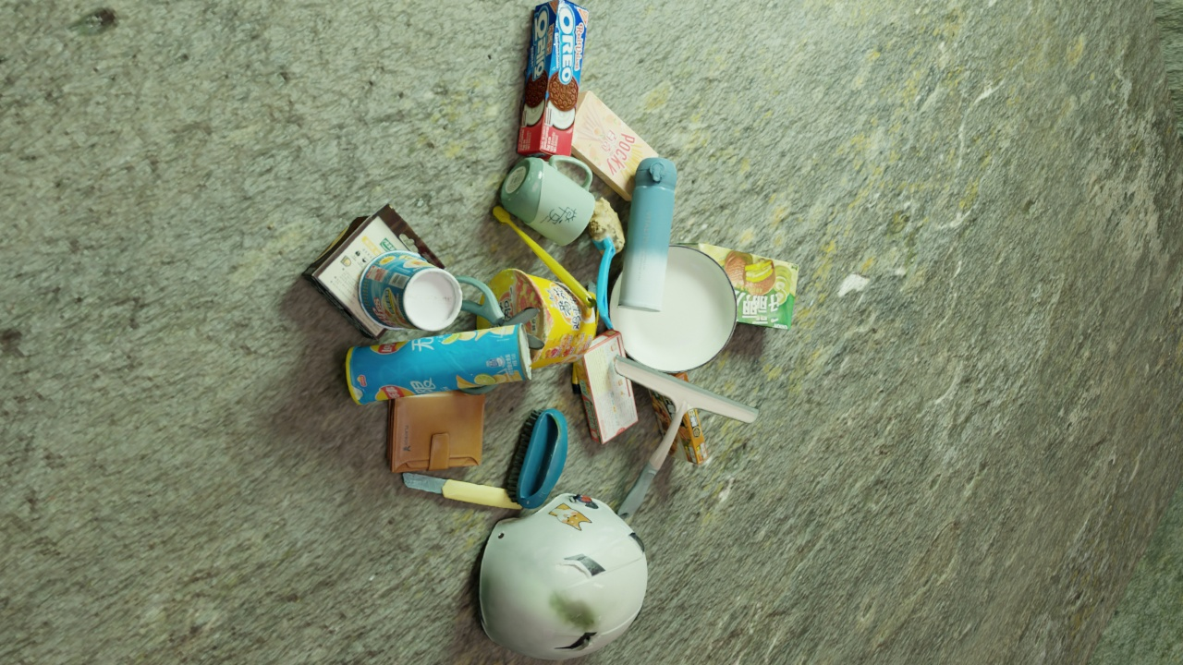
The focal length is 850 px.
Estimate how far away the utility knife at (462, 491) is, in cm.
115.2
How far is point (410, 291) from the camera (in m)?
0.93
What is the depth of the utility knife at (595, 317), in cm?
124.7
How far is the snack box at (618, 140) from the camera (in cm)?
123.4
